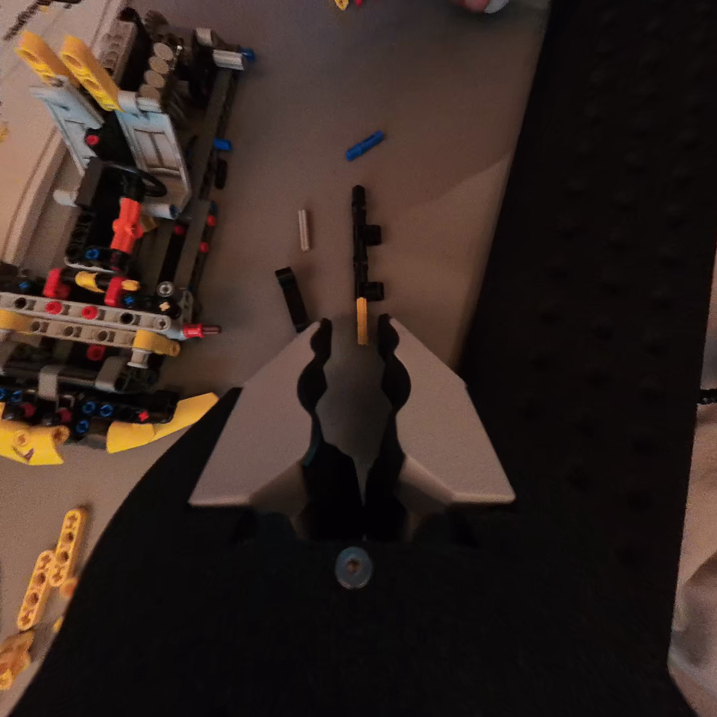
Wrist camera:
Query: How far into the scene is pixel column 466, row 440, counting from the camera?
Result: Roughly 3.0 inches
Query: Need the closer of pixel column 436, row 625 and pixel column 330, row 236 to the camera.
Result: Pixel column 436, row 625
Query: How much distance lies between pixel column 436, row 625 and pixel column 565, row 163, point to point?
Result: Roughly 7.6 inches
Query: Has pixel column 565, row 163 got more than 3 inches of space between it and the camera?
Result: Yes
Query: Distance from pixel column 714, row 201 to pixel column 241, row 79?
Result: Roughly 10.3 inches
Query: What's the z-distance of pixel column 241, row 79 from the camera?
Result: Roughly 7.2 inches
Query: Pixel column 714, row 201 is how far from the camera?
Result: Roughly 5.6 inches
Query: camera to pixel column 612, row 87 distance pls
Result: Roughly 6.1 inches
